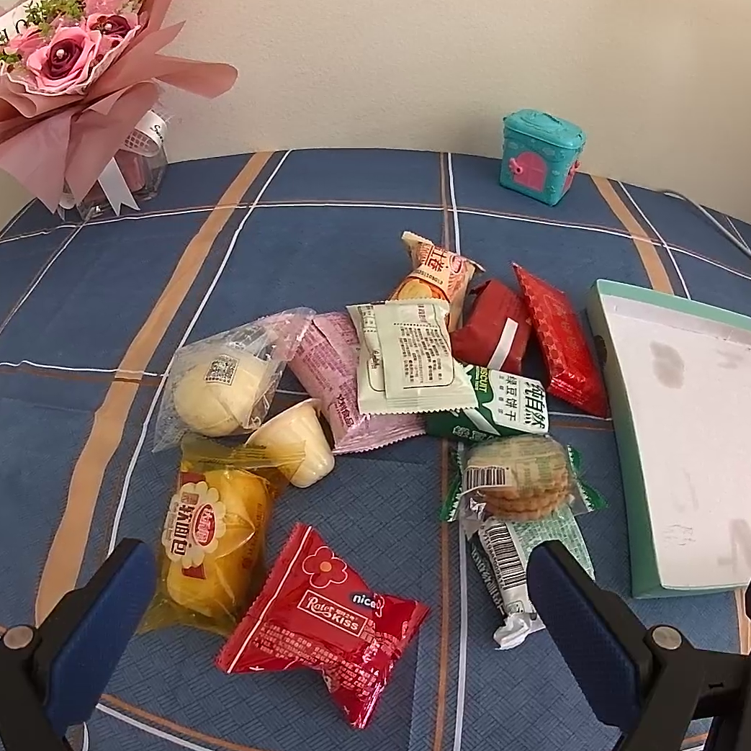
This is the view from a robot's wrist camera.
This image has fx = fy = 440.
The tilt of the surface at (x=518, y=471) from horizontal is 29 degrees.
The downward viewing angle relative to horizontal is 52 degrees.
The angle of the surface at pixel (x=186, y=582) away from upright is 64 degrees.
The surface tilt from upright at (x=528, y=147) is 3 degrees.
